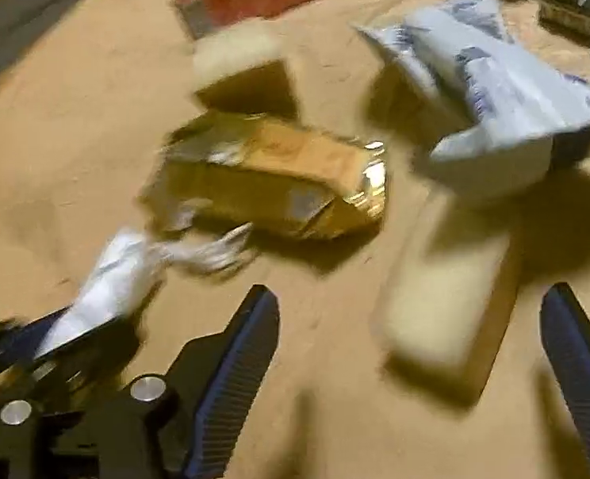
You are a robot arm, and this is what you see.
Check whether the distance from the camera to the pale sponge block at (446, 300) exceeds 170 mm. Return a boolean.
False
Please tell me whether point (576, 135) or point (265, 171) is farther from the camera. Reply in plain English.
Between point (576, 135) and point (265, 171), the object deeper in the scene is point (265, 171).
If you stretched a string from the pale sponge block at (446, 300) straight to point (316, 121), how long would it be? Reply in plain English.
A string stretched from the pale sponge block at (446, 300) to point (316, 121) would measure 122 mm.
how far away is point (19, 173) from the camera in this shot
Reply in plain English.
Point (19, 173) has a depth from the camera of 329 mm.
Who is nearer to the camera, point (172, 233) or point (212, 24)? Reply in plain English.
For point (172, 233) versus point (212, 24), closer to the camera is point (172, 233).
